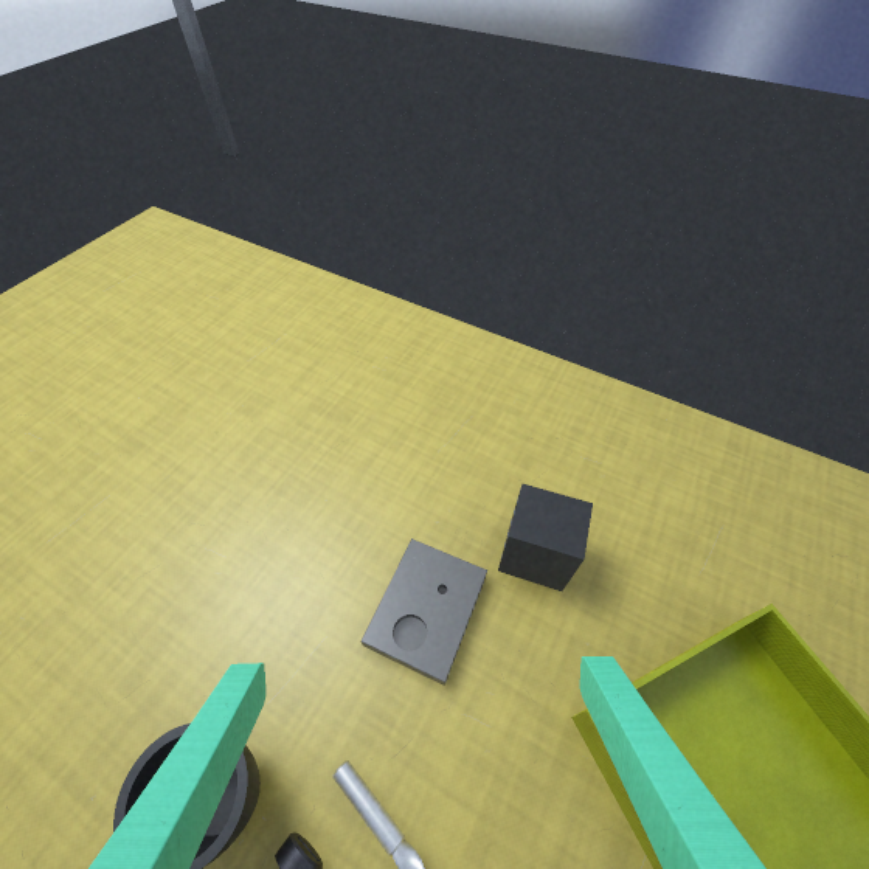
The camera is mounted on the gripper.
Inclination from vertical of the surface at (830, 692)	1 deg
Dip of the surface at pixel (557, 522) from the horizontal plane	0 deg
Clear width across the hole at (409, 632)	0.02 m
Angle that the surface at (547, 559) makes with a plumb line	0 deg
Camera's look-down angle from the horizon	54 deg
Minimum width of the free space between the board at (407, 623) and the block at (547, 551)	0.01 m
